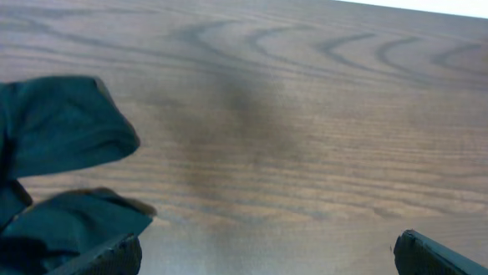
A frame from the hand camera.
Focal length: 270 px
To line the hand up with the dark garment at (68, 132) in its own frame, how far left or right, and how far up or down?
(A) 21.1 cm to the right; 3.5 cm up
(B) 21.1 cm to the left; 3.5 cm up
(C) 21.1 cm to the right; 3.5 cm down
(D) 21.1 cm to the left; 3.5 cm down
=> (D) 21.1 cm to the left; 3.5 cm down
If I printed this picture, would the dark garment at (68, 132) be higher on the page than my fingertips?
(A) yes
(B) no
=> (A) yes
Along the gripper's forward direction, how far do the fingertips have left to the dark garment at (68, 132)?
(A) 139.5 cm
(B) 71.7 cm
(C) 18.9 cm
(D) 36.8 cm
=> (C) 18.9 cm
